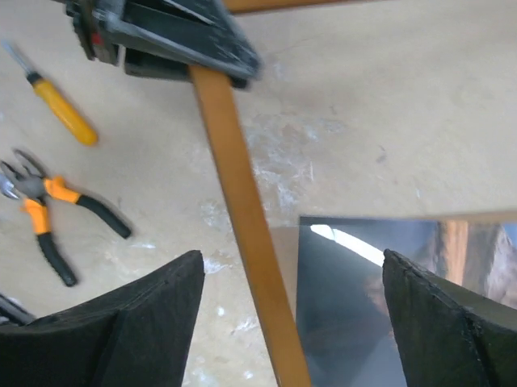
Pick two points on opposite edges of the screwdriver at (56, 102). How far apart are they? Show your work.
True size: about 14.5 cm
Edge pixels: (2, 42), (94, 144)
Size in pixels = sqrt((94 - 2)^2 + (144 - 42)^2) = 137 px
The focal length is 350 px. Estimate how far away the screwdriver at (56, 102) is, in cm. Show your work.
Depth = focal length * true size / size in pixels = 350 * 14.5 / 137 = 37.0 cm
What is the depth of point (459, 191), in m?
0.367
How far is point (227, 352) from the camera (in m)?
0.354
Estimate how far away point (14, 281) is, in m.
0.349
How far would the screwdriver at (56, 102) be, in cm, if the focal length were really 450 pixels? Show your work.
Depth = focal length * true size / size in pixels = 450 * 14.5 / 137 = 47.6 cm
